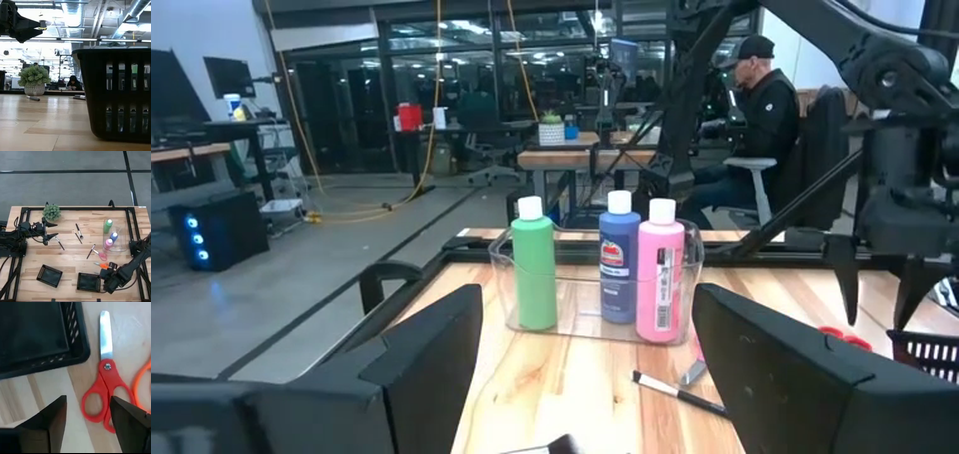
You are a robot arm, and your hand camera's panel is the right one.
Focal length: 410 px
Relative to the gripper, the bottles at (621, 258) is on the right.
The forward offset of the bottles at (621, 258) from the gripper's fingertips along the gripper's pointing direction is 0.349 m.
